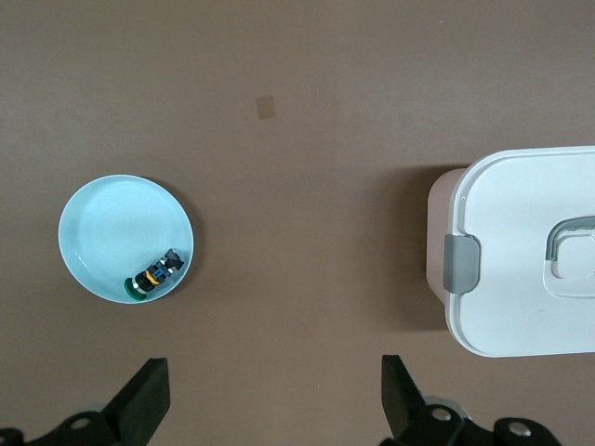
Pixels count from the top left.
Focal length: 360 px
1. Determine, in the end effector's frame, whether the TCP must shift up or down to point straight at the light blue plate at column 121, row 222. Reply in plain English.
For pointing at the light blue plate at column 121, row 222, the required vertical shift in the gripper's frame is up.
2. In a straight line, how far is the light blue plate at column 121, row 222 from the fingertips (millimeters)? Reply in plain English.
From the end effector fingertips to the light blue plate it is 433 millimetres.
